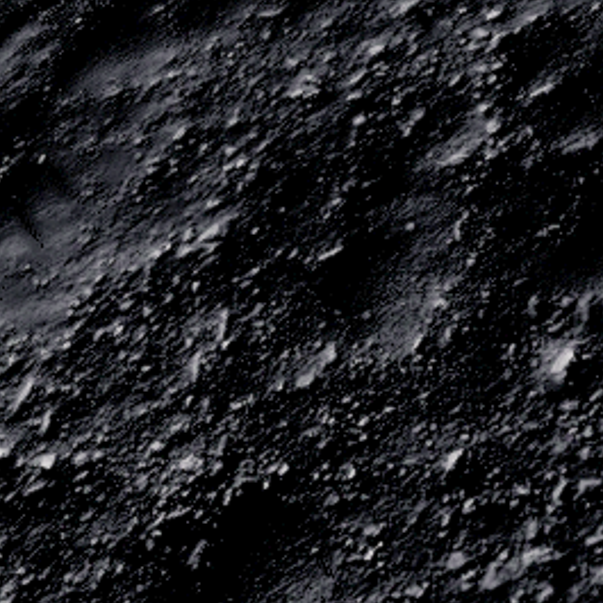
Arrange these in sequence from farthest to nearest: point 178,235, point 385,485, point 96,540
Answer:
1. point 178,235
2. point 96,540
3. point 385,485

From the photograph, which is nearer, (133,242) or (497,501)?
(497,501)

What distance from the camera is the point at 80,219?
4.29 m

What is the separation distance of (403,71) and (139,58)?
1.95 meters

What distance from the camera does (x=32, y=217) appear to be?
4456mm

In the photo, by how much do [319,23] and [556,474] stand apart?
10.2ft

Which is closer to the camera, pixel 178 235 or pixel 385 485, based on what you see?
pixel 385 485

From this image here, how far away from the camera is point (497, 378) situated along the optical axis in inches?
113

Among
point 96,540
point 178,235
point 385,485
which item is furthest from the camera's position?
point 178,235

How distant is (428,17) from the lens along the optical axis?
4.20 metres

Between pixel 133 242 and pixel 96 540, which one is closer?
pixel 96 540

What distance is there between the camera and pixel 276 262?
11.8 feet

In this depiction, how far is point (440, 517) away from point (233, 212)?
1970mm

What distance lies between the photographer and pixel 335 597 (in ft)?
8.56

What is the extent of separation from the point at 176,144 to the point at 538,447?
276 cm

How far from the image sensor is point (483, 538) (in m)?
2.56

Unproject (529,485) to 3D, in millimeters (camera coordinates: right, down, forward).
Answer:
(831, 677, 2607)

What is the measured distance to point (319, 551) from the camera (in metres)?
2.72

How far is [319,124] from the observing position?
13.2 ft

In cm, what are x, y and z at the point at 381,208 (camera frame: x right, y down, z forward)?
(39, -44, 354)

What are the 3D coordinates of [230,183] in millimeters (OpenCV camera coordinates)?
(-380, -633, 4014)

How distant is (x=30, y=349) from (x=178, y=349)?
903 mm

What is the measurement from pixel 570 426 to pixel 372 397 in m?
0.79
